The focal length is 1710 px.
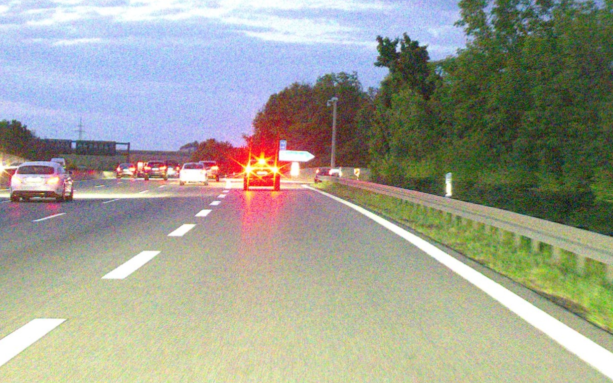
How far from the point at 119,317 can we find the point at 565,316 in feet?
14.3

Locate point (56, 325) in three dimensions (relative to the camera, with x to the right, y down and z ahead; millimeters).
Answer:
(-2289, 1219, 15672)

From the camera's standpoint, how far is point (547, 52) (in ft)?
200

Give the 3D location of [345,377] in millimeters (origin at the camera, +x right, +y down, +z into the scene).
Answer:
(278, 1305, 12082)

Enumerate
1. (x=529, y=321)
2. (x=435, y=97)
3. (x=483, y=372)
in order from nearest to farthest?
(x=483, y=372)
(x=529, y=321)
(x=435, y=97)

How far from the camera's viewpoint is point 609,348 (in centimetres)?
1396

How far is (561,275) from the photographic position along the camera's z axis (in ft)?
71.9

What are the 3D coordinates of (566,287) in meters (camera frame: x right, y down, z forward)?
(3.07, 1.12, 20.13)

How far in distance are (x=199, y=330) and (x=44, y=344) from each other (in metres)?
1.74

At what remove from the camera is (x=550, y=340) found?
47.7 ft

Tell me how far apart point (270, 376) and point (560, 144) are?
40.6 meters

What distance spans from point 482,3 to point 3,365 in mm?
54613

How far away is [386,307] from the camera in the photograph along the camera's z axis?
17754mm

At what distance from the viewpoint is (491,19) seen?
64752 mm

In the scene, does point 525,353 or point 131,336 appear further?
point 131,336

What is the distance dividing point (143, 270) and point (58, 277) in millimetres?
1546

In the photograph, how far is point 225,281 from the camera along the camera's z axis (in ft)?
69.9

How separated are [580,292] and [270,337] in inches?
234

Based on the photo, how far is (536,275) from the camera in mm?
22657

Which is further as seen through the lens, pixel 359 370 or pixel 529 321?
pixel 529 321

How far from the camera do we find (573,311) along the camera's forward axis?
1734cm

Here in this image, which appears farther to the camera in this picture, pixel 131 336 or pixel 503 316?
pixel 503 316

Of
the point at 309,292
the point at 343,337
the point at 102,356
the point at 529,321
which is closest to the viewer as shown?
the point at 102,356
